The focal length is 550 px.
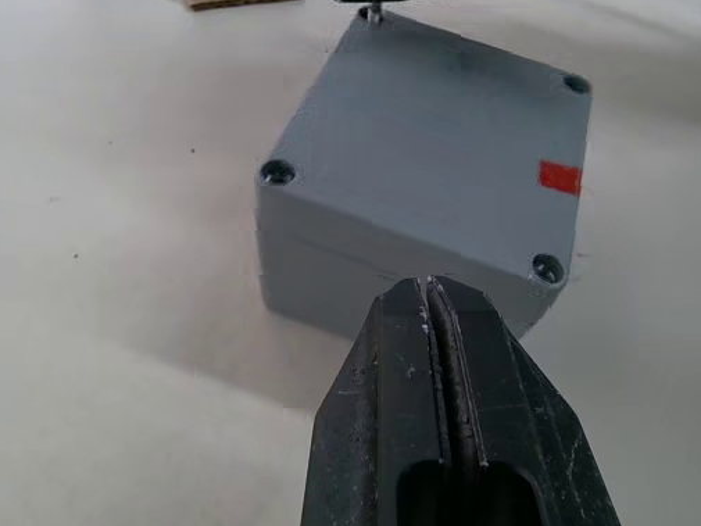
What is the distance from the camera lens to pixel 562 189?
0.421ft

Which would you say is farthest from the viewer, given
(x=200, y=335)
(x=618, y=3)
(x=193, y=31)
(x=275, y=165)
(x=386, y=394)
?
(x=618, y=3)

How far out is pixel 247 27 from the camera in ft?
0.774

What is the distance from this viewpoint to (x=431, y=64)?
0.458 feet

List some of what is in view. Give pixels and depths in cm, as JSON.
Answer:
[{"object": "grey box", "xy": [344, 287], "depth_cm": 13.8}, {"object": "small screw", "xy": [372, 14], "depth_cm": 15.1}, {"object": "lid", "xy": [440, 154], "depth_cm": 12.7}]

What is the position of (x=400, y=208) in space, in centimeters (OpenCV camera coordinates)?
(1.1, -1.2, 11.9)

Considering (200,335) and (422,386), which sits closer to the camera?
(422,386)

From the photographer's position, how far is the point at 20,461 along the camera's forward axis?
13.8cm

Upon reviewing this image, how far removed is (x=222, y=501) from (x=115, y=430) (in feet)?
0.110

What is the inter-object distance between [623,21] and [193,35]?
22.0 centimetres

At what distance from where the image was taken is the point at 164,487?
13.8cm

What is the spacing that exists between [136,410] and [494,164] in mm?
112

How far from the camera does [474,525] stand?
0.060 meters

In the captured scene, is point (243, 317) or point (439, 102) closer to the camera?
point (439, 102)

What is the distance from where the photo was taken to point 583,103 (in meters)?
0.139

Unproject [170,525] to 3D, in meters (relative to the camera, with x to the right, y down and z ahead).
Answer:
(-0.043, 0.063, 0.133)

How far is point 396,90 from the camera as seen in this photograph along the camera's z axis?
135 mm

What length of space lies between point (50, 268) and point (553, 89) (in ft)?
0.501
